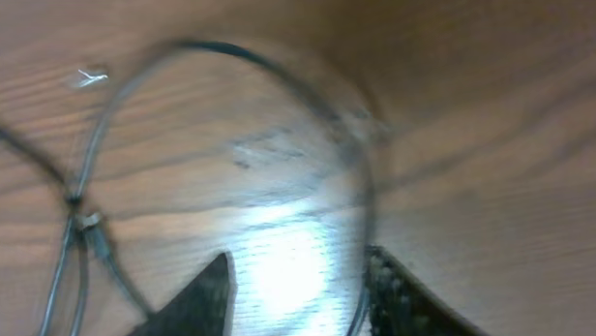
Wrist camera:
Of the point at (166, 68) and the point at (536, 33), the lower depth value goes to the point at (536, 33).
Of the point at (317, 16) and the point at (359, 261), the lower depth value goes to the point at (317, 16).
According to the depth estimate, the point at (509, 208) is 156 millimeters from the camera.
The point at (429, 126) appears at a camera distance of 151 millimeters.
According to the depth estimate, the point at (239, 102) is 160 millimeters from the camera.
